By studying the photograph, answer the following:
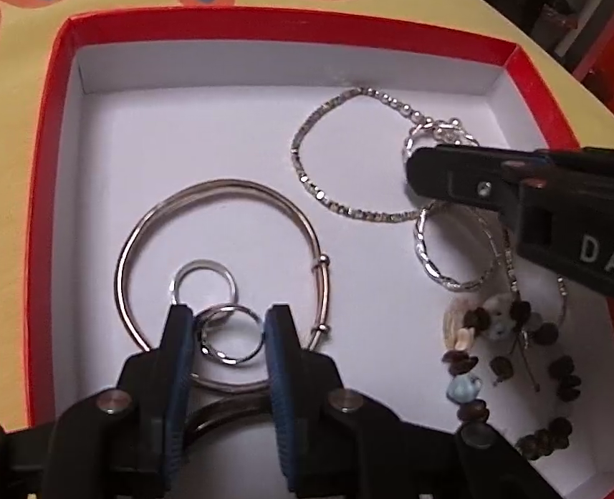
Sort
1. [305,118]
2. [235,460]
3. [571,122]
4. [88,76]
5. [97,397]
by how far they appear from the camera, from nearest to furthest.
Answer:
[97,397], [235,460], [88,76], [305,118], [571,122]

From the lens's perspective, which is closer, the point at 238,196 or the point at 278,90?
the point at 238,196

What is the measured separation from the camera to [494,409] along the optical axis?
0.143 metres

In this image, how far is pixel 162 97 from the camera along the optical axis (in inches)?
6.23

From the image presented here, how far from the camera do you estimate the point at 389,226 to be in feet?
0.535

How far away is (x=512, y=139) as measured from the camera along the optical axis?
0.651 ft

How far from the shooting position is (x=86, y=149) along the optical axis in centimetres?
13.9

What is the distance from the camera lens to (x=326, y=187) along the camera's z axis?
0.162m

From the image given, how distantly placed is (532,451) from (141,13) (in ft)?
0.699

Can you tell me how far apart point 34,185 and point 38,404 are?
2.19 inches

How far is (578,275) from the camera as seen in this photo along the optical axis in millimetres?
81

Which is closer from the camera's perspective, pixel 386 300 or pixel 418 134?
pixel 386 300

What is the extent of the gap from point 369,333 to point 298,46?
11.1 cm

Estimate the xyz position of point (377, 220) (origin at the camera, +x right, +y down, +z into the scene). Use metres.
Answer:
(0.026, -0.010, 0.162)

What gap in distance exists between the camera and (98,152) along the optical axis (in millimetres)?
142

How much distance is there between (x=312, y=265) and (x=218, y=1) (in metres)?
0.135

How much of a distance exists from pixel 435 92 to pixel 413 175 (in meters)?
0.065

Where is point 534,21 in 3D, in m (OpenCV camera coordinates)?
(0.674, -0.605, 1.000)

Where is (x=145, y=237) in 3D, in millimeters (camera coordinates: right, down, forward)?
(-52, -3, 136)

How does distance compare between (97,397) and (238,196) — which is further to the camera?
(238,196)

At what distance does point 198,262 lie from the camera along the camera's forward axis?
13.6 centimetres

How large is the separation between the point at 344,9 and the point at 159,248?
16.4 centimetres

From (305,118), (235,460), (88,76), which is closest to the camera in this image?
(235,460)
